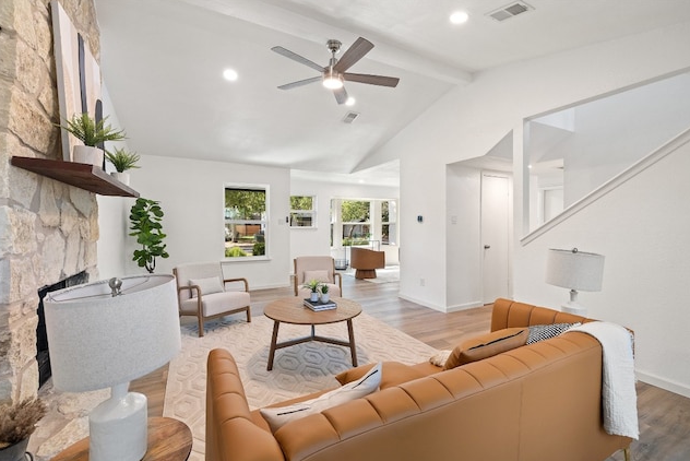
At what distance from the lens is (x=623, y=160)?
4379 millimetres

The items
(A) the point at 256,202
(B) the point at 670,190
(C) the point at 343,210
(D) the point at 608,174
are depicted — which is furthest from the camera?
(C) the point at 343,210

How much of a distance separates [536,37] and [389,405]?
12.2ft

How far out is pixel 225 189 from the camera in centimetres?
639

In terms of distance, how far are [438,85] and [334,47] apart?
2298 mm

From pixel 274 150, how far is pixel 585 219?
4.77m

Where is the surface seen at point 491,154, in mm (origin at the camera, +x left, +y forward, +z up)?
(-1993, 4388, 1031)

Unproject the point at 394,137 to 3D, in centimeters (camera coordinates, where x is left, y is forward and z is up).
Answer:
(-93, 605, 175)

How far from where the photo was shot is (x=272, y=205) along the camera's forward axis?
671cm

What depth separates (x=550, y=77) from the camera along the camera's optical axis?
11.7 feet

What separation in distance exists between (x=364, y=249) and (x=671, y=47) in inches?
232

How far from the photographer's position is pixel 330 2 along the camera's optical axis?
2.76 meters

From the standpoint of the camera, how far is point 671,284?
8.71ft

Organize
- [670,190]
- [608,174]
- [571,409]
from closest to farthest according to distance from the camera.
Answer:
[571,409], [670,190], [608,174]

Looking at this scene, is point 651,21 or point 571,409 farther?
point 651,21

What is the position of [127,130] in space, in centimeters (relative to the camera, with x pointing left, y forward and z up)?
(327, 483, 150)

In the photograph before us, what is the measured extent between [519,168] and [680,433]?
2.71m

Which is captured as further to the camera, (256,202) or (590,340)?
(256,202)

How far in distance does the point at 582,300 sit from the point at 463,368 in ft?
9.03

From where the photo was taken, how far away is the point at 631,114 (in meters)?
4.34

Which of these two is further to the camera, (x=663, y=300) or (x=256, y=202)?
(x=256, y=202)

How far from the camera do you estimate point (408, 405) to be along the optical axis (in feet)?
3.46

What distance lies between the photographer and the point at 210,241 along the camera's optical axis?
6146 millimetres
